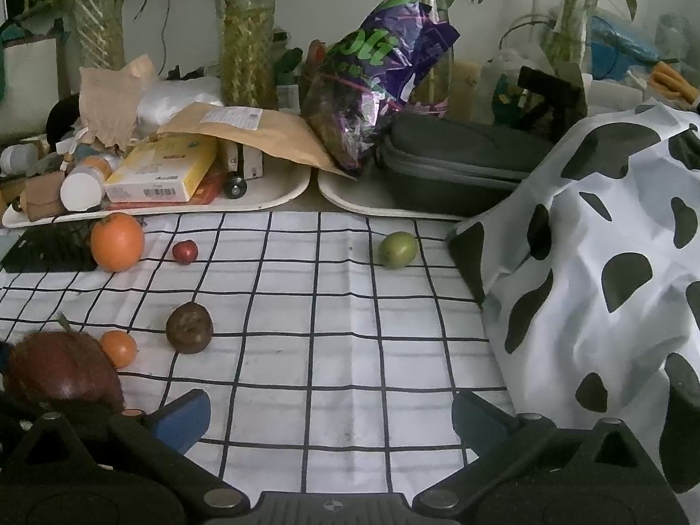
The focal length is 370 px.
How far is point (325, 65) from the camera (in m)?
0.335
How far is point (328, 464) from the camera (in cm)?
18.8
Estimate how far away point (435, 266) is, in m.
0.302
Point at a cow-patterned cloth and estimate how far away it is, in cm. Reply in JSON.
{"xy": [623, 266], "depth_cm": 19.4}
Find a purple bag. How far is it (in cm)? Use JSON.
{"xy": [376, 73], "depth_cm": 31.3}
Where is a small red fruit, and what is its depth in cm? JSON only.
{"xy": [185, 252], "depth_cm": 29.0}
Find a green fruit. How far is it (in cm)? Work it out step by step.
Position in the image: (398, 250)
Opposite edges: (378, 250), (417, 250)
Size in the image = 417 - 378 = 39 px
Actual size ≈ 3.2 cm
Depth = focal length × actual size / size in the image = 370 × 3.2 / 39 = 30.4 cm
